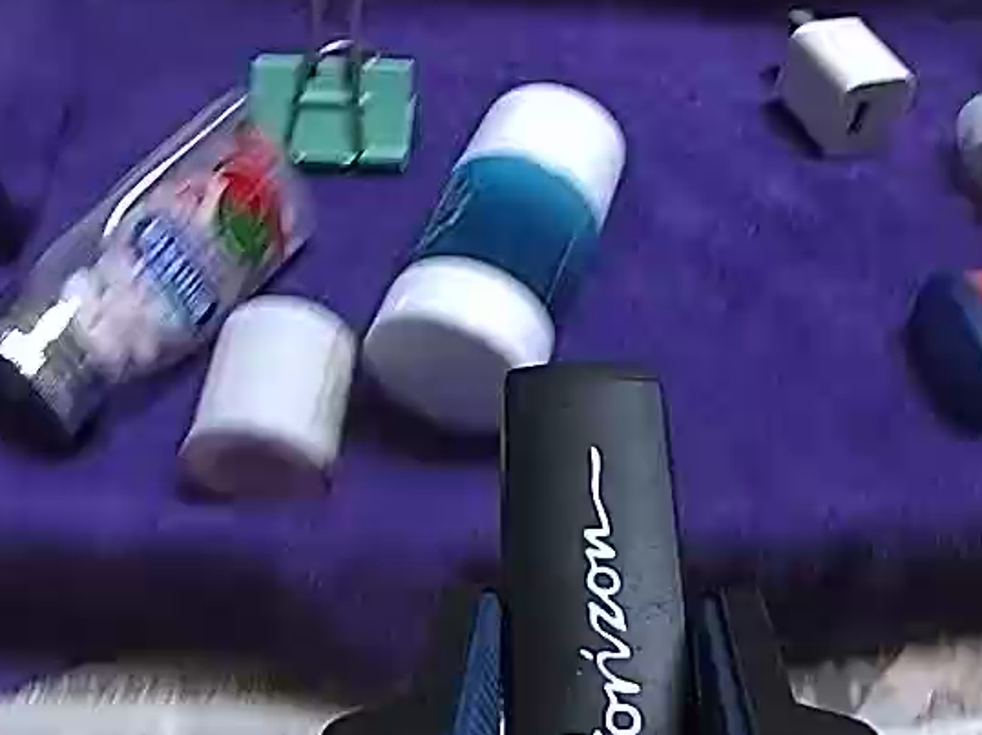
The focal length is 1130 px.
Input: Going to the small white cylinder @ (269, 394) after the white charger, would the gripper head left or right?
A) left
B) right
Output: A)
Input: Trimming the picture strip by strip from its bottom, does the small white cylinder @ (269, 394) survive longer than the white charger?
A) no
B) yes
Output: A)
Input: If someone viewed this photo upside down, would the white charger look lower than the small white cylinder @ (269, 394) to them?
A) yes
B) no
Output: A)
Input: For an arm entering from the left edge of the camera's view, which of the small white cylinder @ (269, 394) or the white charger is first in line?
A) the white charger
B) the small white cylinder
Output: B)
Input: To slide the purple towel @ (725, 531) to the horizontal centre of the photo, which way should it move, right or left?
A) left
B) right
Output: A)
